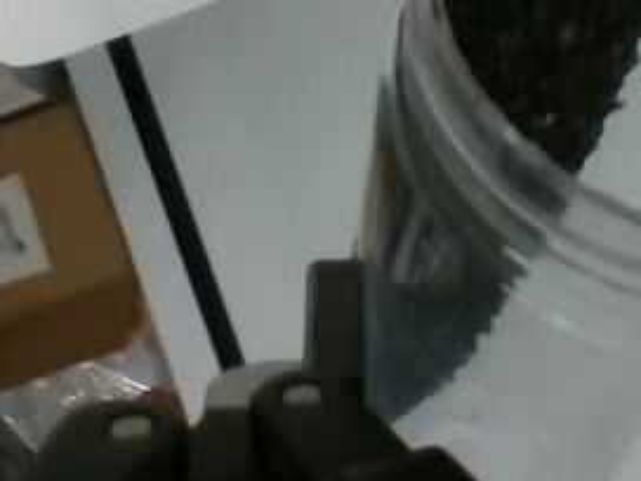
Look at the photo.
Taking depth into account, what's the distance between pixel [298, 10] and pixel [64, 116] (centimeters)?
31.2 centimeters.
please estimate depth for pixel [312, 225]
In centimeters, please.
113.8 centimeters.
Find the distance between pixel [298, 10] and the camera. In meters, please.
1.127 meters.
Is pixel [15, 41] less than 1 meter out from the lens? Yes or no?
Yes.
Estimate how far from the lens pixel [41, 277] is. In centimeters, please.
133.8 centimeters.
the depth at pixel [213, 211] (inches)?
45.4 inches.
